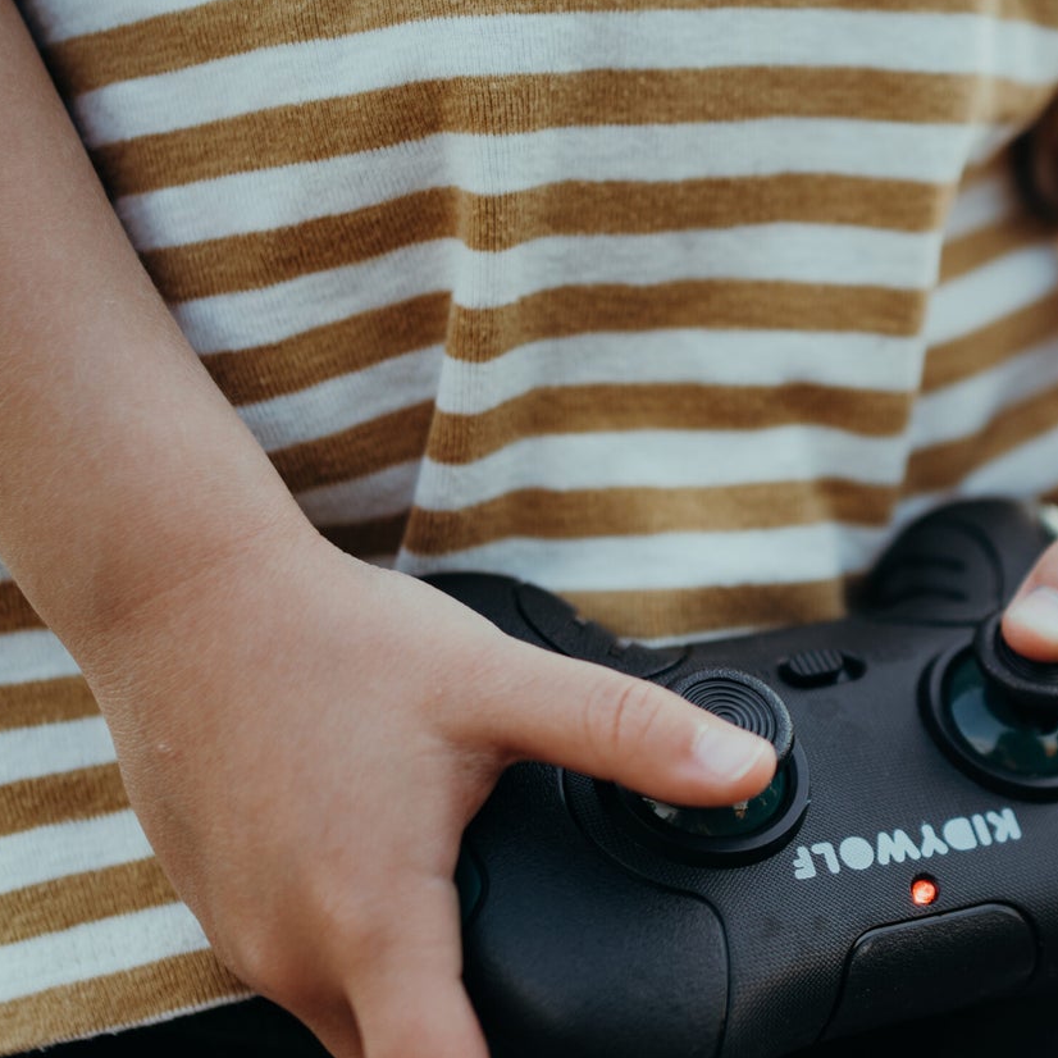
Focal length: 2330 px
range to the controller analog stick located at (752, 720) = 38.0 cm.
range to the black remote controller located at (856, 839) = 39.0 cm.
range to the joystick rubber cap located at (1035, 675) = 40.3 cm.
